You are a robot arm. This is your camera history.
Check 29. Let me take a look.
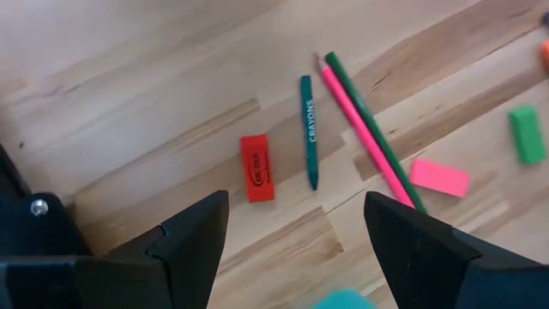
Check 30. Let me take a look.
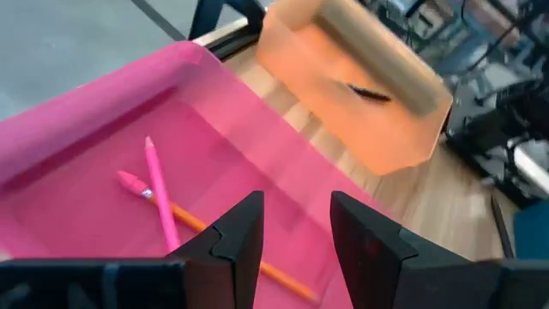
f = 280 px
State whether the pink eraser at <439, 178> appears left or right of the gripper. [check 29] Right.
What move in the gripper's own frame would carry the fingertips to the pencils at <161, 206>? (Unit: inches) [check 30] Left 4.0 inches / down 2.2 inches / forward 3.8 inches.
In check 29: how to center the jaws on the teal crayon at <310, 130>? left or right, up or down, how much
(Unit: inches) Right 0.6 inches / up 0.1 inches.
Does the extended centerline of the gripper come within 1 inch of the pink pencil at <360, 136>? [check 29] No.
